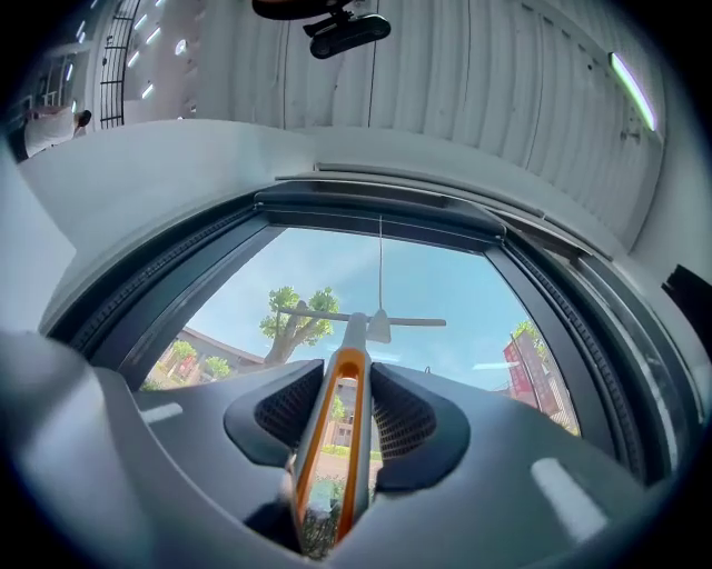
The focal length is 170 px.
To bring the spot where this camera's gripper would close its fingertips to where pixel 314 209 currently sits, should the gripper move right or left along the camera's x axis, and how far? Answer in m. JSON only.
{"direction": "left", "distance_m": 0.100}

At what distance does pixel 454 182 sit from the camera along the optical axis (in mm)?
942

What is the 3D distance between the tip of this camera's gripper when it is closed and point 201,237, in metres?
0.42

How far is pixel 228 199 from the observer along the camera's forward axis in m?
0.42

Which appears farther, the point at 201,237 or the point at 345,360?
the point at 201,237

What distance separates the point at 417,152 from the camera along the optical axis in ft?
3.08

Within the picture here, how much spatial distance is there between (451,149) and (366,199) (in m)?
1.03

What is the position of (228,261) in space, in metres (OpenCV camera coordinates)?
(-0.324, -0.051, 0.390)

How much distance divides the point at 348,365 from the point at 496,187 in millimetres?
1515

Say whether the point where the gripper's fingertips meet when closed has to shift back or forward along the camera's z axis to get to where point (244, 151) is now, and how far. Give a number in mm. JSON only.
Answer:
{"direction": "forward", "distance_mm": 324}

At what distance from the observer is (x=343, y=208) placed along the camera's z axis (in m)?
0.46

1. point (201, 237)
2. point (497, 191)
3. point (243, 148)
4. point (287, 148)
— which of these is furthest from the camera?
point (497, 191)

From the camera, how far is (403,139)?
931 mm

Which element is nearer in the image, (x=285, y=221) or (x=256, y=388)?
(x=256, y=388)

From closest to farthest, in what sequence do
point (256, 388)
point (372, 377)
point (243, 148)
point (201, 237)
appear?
point (256, 388)
point (372, 377)
point (201, 237)
point (243, 148)

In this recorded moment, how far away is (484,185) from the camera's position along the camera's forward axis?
0.92 metres

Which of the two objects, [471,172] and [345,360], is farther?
[471,172]

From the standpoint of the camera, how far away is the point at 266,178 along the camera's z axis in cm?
57.4

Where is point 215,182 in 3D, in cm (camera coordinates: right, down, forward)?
(-38.5, -27.9, 36.3)

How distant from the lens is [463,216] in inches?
17.40

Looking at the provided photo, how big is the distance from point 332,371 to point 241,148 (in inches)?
27.18

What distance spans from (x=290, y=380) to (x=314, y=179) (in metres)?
0.68

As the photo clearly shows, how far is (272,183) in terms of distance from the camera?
0.59 m

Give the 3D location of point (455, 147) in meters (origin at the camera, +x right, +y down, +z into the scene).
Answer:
(0.732, -0.936, 0.885)

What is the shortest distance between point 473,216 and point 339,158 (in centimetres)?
96.6

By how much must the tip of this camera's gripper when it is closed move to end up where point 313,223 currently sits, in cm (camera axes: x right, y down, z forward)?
(-10.8, -22.6, 38.6)

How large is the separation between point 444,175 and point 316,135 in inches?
37.47
